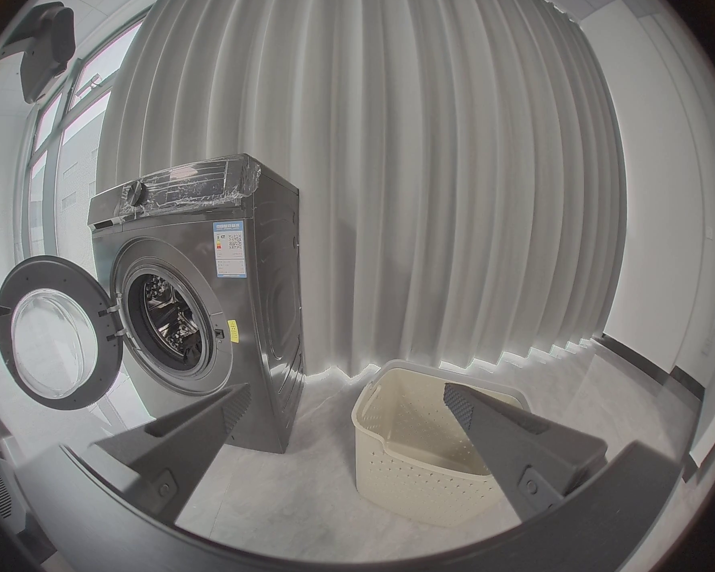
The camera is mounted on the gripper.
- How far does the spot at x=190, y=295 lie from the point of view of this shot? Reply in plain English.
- The picture puts the spot at x=190, y=295 at a depth of 38.5 centimetres.
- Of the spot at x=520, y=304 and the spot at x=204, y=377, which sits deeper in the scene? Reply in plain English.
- Of the pair the spot at x=520, y=304 and the spot at x=204, y=377, the one farther out is the spot at x=520, y=304.
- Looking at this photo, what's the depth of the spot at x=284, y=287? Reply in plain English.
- The camera is separated from the spot at x=284, y=287 by 58.8 centimetres.
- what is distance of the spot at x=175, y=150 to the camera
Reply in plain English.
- The spot at x=175, y=150 sits 60.9 centimetres from the camera.
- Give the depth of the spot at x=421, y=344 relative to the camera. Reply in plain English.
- Relative to the camera, the spot at x=421, y=344 sits at a depth of 94.5 centimetres.
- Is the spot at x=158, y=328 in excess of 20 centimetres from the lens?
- yes
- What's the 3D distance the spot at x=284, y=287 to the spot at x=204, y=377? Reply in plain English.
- Between the spot at x=284, y=287 and the spot at x=204, y=377, the distance is 34.0 centimetres.
